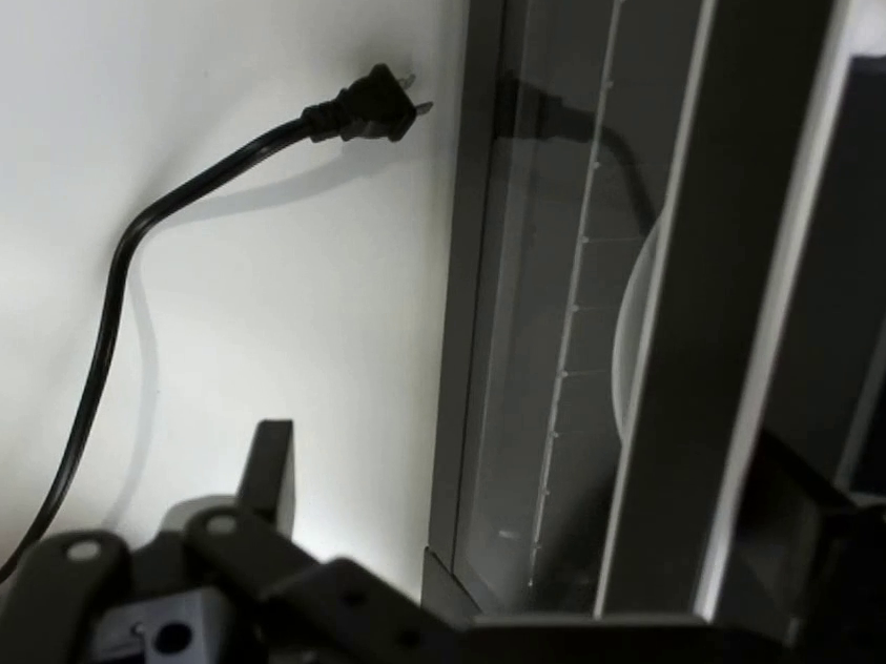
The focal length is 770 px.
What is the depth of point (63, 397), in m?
0.307
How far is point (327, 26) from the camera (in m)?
0.281
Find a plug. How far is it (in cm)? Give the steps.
Location: (369, 111)
Edges: (349, 85), (381, 138)
Span in the image = sqrt((381 - 349)^2 + (138 - 85)^2) = 62 px
Real span: about 2.2 cm
Distance from the camera = focal length * real span / span in the image = 770 * 2.2 / 62 = 27.3 cm
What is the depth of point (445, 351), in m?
0.343
